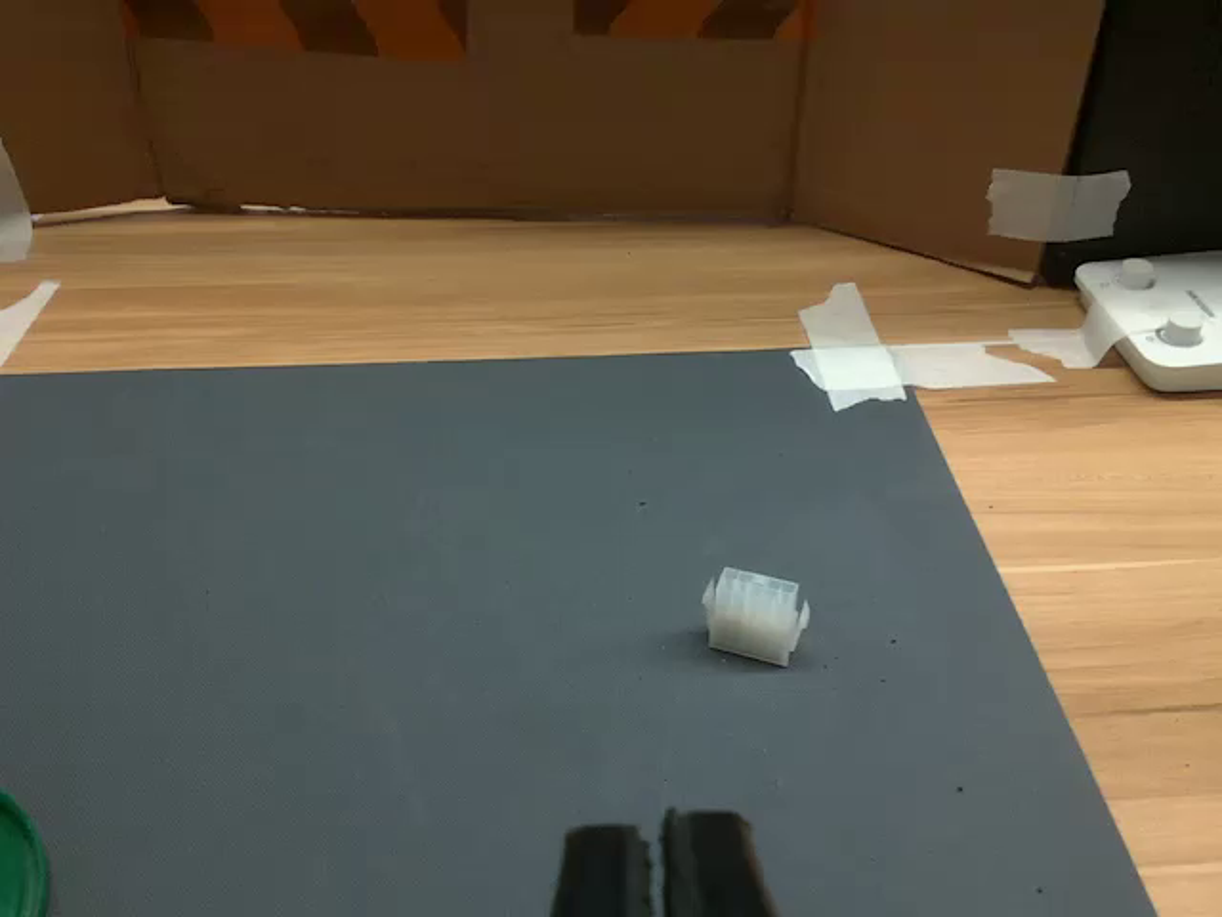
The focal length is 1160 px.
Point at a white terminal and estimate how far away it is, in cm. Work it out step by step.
Pixel: (757, 618)
Opposite edges: (703, 603), (804, 628)
Apparent size = sqrt((804 - 703)^2 + (628 - 603)^2) = 104 px
Actual size ≈ 3.0 cm
Distance = focal length * actual size / apparent size = 1160 * 3.0 / 104 = 33.5 cm
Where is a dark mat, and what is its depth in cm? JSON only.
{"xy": [382, 614], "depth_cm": 36.3}
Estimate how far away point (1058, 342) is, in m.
0.488
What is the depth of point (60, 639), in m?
0.356
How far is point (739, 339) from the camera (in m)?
0.493
